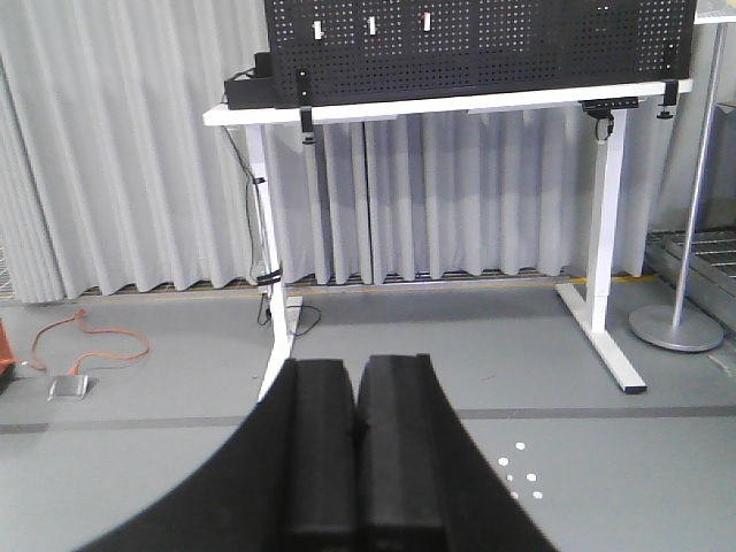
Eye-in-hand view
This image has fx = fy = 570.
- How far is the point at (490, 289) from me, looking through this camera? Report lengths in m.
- Approximately 2.27 m
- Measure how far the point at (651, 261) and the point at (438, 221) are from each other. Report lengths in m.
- Approximately 0.86 m
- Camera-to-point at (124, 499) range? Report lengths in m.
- Approximately 1.35 m
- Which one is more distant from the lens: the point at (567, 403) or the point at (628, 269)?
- The point at (628, 269)
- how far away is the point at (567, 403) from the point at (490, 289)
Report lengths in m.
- Approximately 0.74 m
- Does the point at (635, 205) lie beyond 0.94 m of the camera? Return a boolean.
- True
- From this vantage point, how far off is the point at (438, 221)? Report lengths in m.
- Approximately 2.25 m
